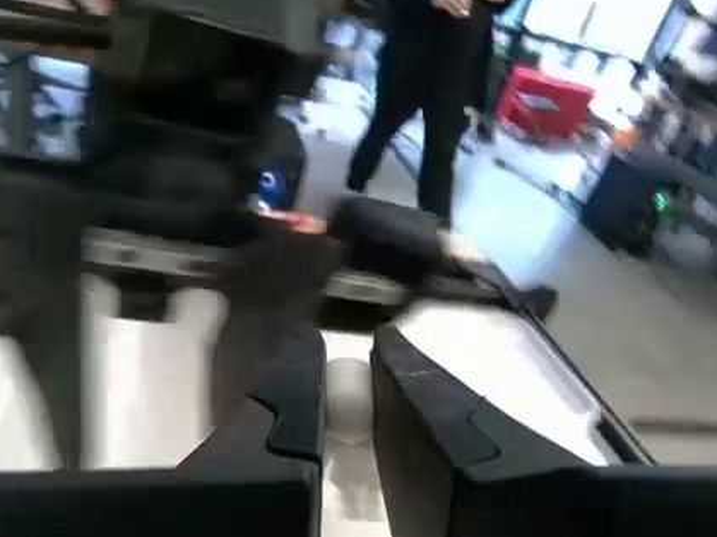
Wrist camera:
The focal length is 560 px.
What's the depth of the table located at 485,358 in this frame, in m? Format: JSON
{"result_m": 0.553}
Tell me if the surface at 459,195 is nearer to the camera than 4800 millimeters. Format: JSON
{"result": true}
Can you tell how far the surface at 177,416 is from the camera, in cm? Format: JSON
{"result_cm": 39.9}
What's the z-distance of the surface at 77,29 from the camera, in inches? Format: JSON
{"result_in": 52.3}
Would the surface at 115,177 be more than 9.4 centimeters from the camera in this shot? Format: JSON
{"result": true}
